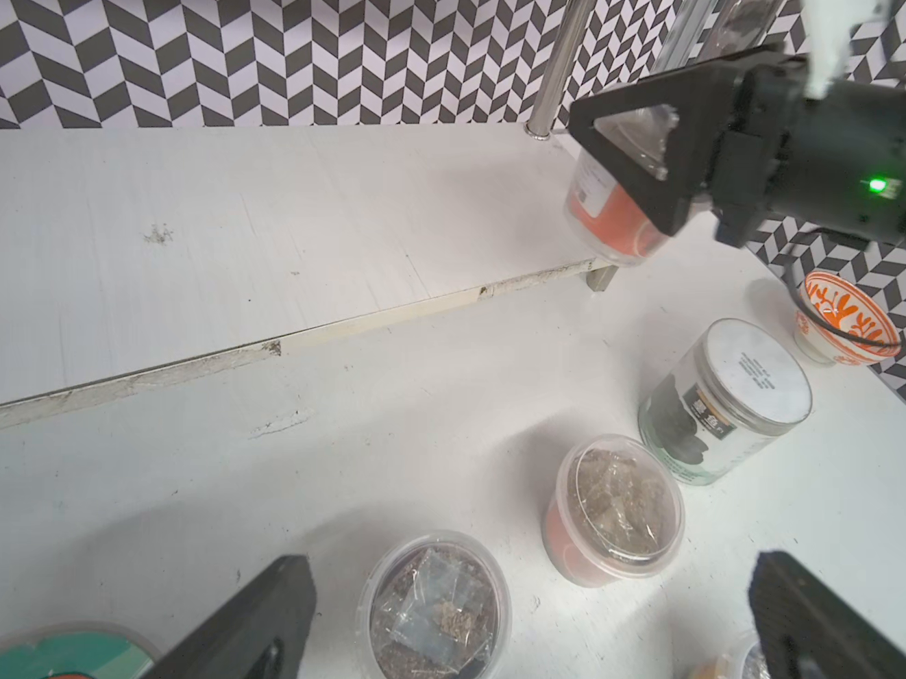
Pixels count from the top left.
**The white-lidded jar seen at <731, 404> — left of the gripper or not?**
Nope.

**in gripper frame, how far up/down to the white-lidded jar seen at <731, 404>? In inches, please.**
Down by 4.1 in.

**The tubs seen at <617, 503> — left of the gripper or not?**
Nope.

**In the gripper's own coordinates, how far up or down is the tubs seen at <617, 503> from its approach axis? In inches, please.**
Down by 5.2 in.

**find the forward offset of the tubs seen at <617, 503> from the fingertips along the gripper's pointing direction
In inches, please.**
5.1 in.

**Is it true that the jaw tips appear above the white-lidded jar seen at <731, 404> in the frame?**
Nope.

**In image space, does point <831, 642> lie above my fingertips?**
Nope.

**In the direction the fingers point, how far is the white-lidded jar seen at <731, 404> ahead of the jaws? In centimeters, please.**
18.2 cm.

